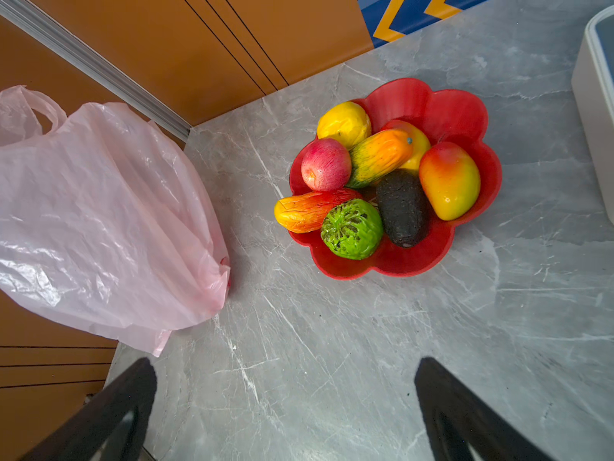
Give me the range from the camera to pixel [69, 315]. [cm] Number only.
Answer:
32.8
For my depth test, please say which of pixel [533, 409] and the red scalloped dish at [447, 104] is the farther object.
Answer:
red scalloped dish at [447, 104]
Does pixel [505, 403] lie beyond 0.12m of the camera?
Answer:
Yes.
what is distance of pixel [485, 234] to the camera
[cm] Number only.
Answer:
28.7
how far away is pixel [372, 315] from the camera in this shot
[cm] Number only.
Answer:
32.1
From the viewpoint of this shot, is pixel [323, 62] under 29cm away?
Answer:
No.
